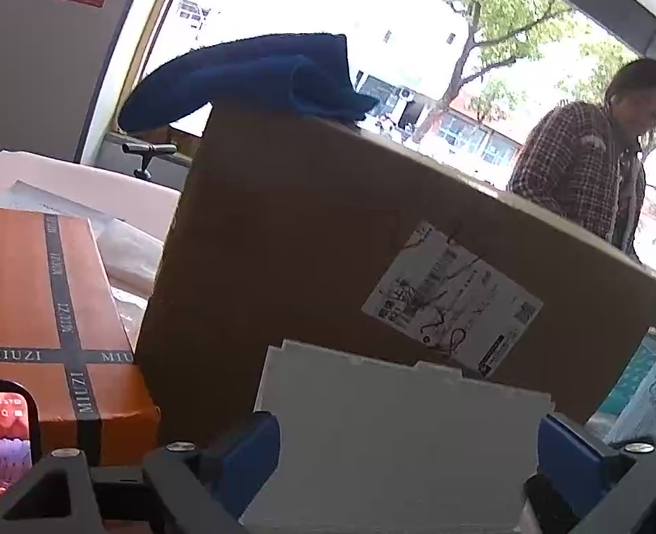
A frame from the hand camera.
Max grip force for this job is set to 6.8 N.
The large cardboard carton at <391, 258> vs the blue towel at <257, 82>: is the first one nearer the camera? -> no
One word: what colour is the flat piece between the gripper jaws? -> White
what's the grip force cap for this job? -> 6.8 N
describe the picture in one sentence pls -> A gripper with blue-padded jaws is at a pale flat panel in front of a big tilted cardboard box with a blue cloth on top, with an orange taped box to the left and a person in a checked shirt behind.
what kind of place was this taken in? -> It's a cluttered indoor spot full of boxes, with a bright opening onto a street with trees and buildings.
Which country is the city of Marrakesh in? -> Marrakesh is in Morocco.
